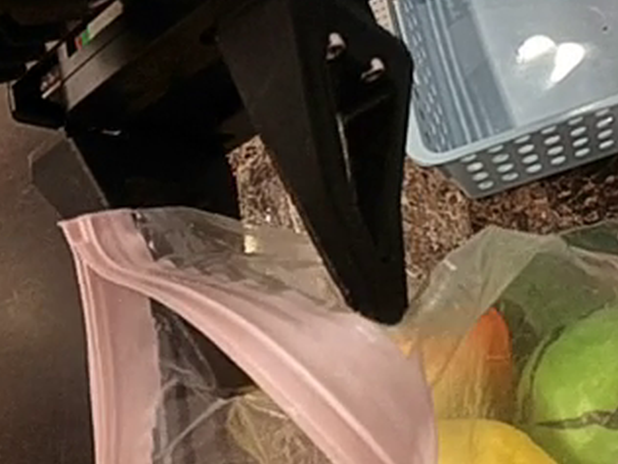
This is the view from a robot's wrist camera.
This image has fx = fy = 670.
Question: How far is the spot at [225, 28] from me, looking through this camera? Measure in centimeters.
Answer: 13.6 centimetres

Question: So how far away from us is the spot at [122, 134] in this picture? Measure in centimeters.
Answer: 17.6 centimetres

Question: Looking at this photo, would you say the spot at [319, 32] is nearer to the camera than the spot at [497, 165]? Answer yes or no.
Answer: Yes

